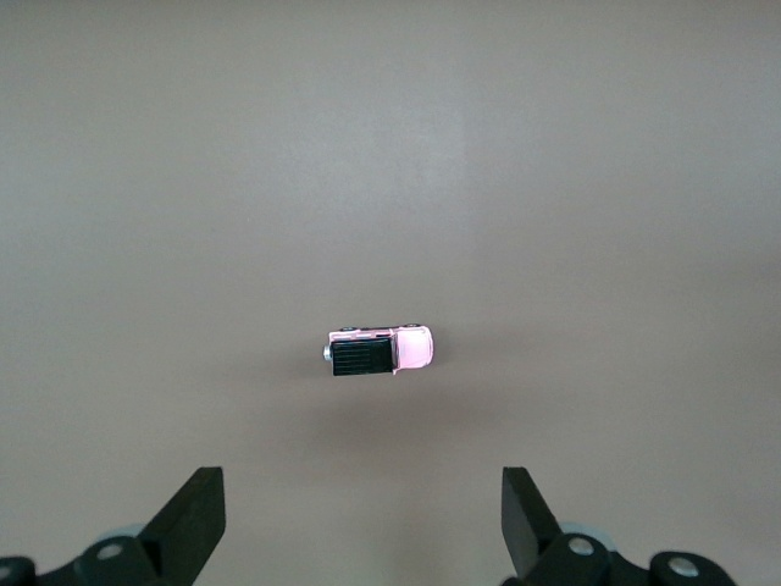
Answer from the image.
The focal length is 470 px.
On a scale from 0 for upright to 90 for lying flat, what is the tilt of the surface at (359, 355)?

89°.

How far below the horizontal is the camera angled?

83°.

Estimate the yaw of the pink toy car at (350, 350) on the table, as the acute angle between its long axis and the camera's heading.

86°.

